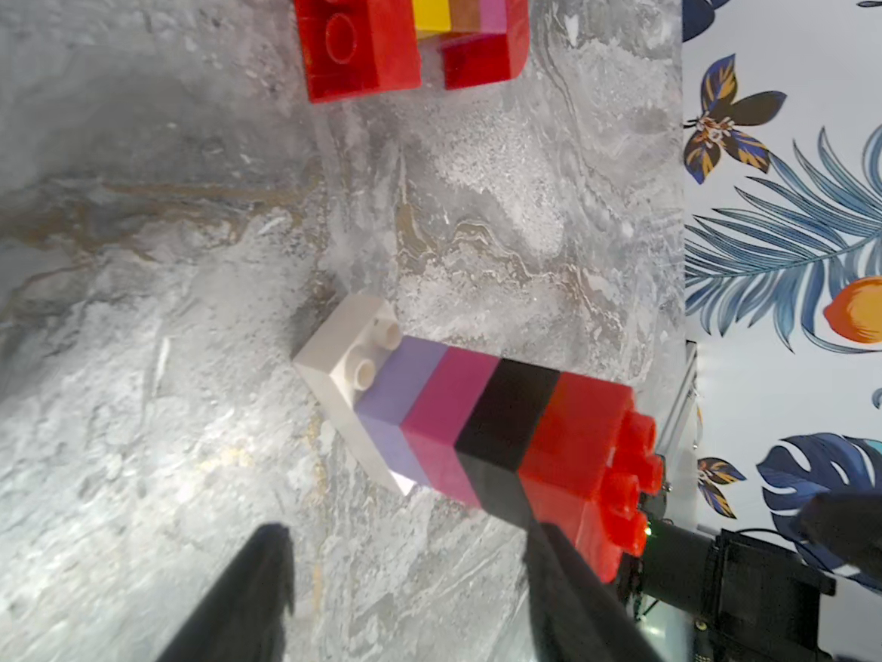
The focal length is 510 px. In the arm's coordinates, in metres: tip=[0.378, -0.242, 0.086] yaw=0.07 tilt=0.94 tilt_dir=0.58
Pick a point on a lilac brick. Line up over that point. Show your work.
Lilac brick: at (404, 374)
Spot straight below the gripper: (210, 447)
Error right in the picture: about 0.050 m
Error up in the picture: about 0.015 m
Picture right, in the arm's axes = (cos(yaw), sin(yaw)) = (cos(0.07), sin(0.07)) = (0.998, 0.070)
Picture up, in the arm's axes = (-sin(yaw), cos(yaw)) = (-0.070, 0.998)
Move = error right * picture right + error up * picture up = 0.050 * (0.998, 0.070) + 0.015 * (-0.070, 0.998) = (0.049, 0.018) m
Target = tip + move = (0.378, -0.242) + (0.049, 0.018) = (0.427, -0.224) m
Distance to move = sqrt(0.049^2 + 0.018^2) = 0.052 m
Lined up already (within 0.02 m)? 0.052 >= 0.02, so no
